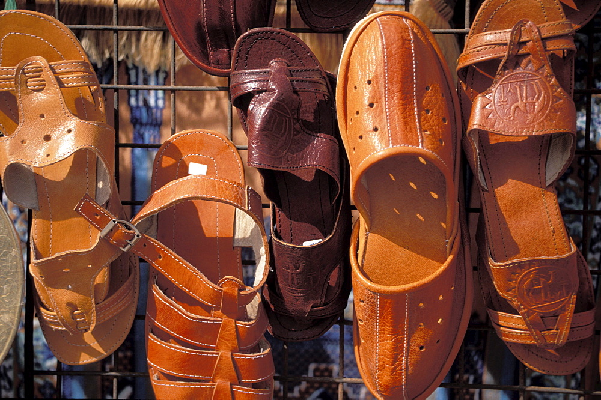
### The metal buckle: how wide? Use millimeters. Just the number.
26

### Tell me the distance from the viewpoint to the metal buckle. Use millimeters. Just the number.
545

